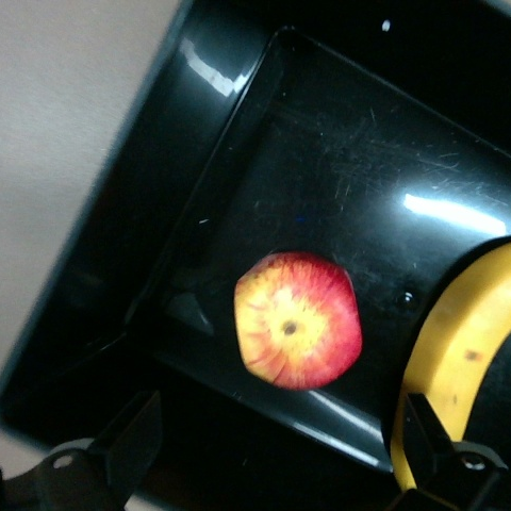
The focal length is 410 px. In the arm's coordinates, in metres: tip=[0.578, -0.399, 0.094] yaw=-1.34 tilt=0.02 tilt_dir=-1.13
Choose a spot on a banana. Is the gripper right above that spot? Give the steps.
Banana: at (485, 319)
Spot straight below the gripper: (285, 381)
Gap right in the image ≈ 0.110 m
Gap up in the image ≈ 0.022 m
Image right, in the arm's axes = (cos(yaw), sin(yaw)) = (cos(-1.34), sin(-1.34)) = (0.229, -0.973)
Image up, in the arm's axes = (-sin(yaw), cos(yaw)) = (0.973, 0.229)
Move = gap right * image right + gap up * image up = 0.110 * (0.229, -0.973) + 0.022 * (0.973, 0.229) = (0.047, -0.102) m
New position = tip + move = (0.578, -0.399) + (0.047, -0.102) = (0.625, -0.501) m
Length of the move = sqrt(0.047^2 + (-0.102)^2) = 0.112 m
Lined up (within 0.02 m)? 0.112 >= 0.02, so no
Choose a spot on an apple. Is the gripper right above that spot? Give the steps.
Apple: at (297, 333)
Spot straight below the gripper: (285, 381)
Gap right in the image ≈ 0.007 m
Gap up in the image ≈ 0.024 m
Image right, in the arm's axes = (cos(yaw), sin(yaw)) = (cos(-1.34), sin(-1.34)) = (0.229, -0.973)
Image up, in the arm's axes = (-sin(yaw), cos(yaw)) = (0.973, 0.229)
Move = gap right * image right + gap up * image up = 0.007 * (0.229, -0.973) + 0.024 * (0.973, 0.229) = (0.025, -0.001) m
New position = tip + move = (0.578, -0.399) + (0.025, -0.001) = (0.603, -0.400) m
Length of the move = sqrt(0.025^2 + (-0.001)^2) = 0.025 m
Lined up (within 0.02 m)? 0.025 >= 0.02, so no
